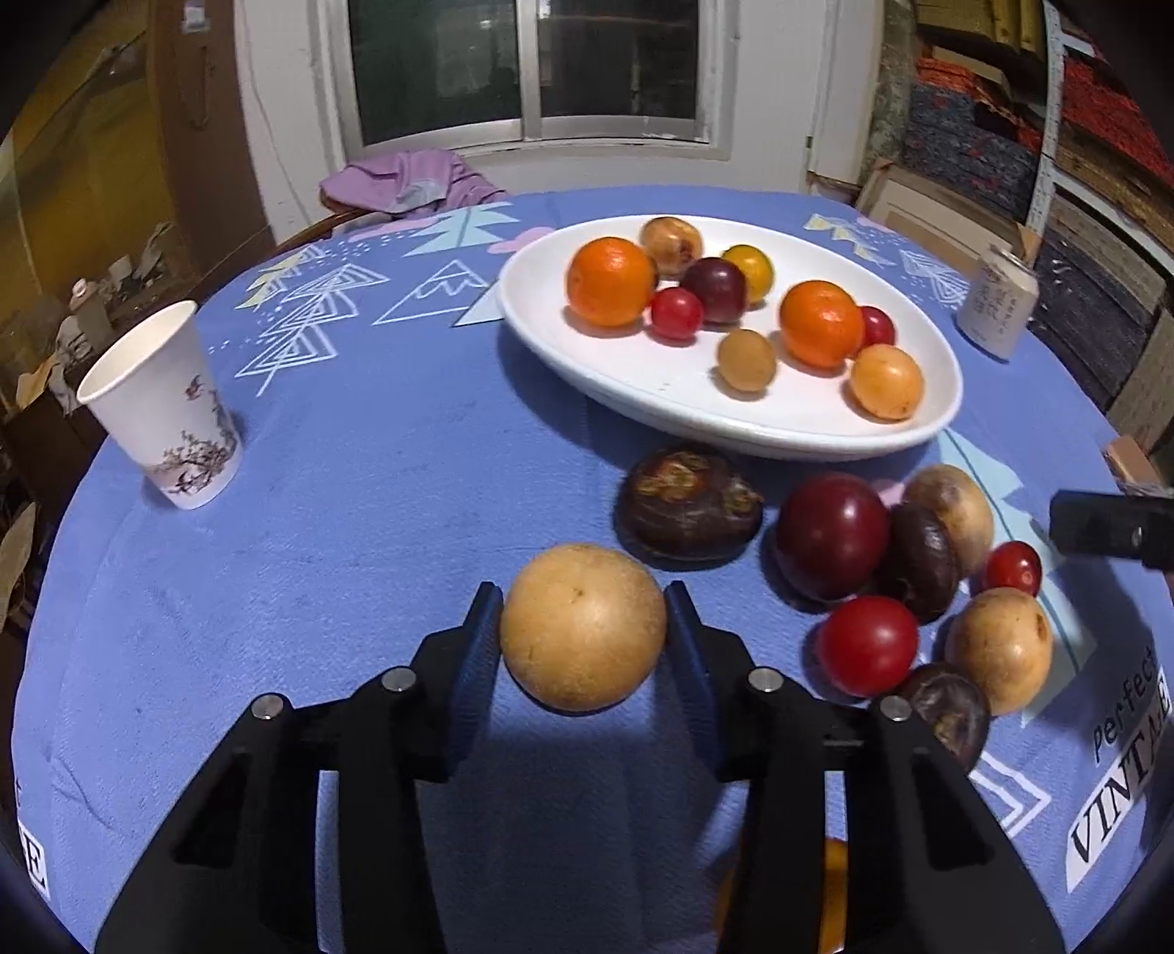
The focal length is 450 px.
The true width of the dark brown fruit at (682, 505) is 0.044 m.
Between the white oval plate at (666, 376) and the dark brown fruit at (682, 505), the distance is 0.084 m.
